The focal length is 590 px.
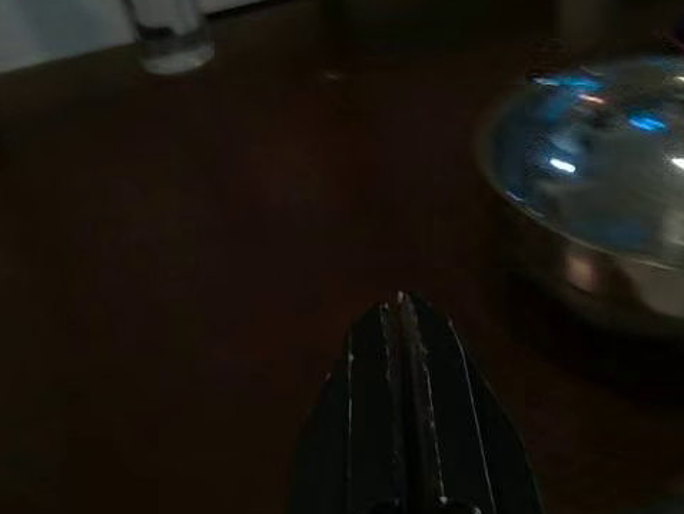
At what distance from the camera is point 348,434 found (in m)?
0.076

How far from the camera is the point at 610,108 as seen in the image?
0.275 meters

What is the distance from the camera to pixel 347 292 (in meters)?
0.289

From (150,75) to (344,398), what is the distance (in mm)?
568

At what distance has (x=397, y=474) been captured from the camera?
0.070 metres

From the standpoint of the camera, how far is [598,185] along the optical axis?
0.261 metres

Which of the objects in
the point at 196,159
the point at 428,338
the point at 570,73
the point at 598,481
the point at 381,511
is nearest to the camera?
the point at 381,511

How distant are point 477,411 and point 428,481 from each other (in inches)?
0.54

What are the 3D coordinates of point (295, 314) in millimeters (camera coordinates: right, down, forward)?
(-22, 27, 284)

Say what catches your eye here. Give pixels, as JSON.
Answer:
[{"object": "steel bowl", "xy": [651, 211]}]

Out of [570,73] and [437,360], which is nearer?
[437,360]

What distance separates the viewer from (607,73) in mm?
277

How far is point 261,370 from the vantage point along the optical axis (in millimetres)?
260

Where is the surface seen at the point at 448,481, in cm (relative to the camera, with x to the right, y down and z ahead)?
(1.2, 2.6, 6.8)

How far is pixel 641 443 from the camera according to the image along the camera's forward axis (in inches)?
8.09

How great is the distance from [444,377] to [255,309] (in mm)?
216

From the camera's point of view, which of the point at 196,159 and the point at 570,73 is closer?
the point at 570,73

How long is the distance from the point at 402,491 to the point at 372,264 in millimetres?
235
